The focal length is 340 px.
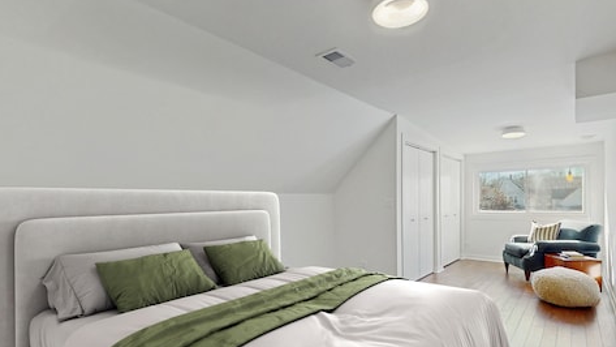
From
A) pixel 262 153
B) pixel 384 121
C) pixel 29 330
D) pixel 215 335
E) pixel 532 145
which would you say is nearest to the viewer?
pixel 215 335

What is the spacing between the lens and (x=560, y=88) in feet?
10.4

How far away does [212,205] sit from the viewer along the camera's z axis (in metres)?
3.31

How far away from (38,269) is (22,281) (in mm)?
95

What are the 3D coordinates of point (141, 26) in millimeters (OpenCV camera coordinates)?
(-941, -823, 2045)

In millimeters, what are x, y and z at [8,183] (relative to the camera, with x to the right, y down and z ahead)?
(-1864, 72, 2216)

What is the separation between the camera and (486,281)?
15.7ft

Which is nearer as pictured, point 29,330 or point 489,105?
point 29,330

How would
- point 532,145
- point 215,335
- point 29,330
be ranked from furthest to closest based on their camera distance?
1. point 532,145
2. point 29,330
3. point 215,335

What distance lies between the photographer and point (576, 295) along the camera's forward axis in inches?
135

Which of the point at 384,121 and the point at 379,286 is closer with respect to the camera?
the point at 379,286

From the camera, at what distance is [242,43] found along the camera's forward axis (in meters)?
2.41

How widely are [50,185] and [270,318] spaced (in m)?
1.82

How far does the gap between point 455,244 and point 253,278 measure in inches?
200

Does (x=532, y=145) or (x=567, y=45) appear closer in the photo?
(x=567, y=45)

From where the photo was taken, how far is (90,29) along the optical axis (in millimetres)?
1934

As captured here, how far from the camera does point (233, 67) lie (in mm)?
2565

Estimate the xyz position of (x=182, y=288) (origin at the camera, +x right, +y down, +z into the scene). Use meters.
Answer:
(-0.82, 0.77, 2.23)

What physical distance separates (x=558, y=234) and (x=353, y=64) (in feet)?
15.0

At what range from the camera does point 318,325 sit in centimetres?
162

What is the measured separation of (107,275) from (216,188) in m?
1.49

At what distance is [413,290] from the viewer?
6.96 feet

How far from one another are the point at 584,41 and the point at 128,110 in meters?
3.13
